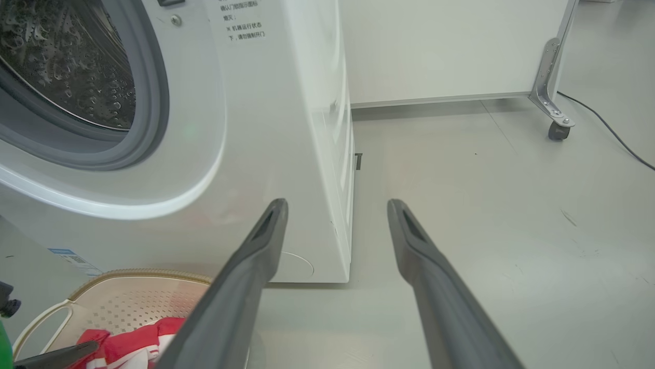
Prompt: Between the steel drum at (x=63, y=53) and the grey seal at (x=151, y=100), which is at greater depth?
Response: The steel drum.

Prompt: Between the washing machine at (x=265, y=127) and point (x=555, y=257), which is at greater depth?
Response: Point (x=555, y=257).

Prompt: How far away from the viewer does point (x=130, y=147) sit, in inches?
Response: Roughly 12 in.

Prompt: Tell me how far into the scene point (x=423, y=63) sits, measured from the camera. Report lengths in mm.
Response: Roughly 758 mm.

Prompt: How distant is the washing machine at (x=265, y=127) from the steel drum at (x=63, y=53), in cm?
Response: Roughly 51 cm.

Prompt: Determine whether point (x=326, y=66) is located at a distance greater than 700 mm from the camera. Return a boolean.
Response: False

